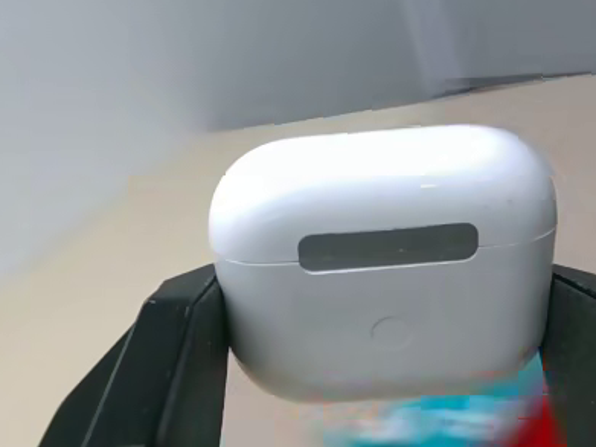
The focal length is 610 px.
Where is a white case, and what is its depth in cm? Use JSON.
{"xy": [386, 257], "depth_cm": 8.5}
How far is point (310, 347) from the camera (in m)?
0.090
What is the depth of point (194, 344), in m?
0.073
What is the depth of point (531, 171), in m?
0.083
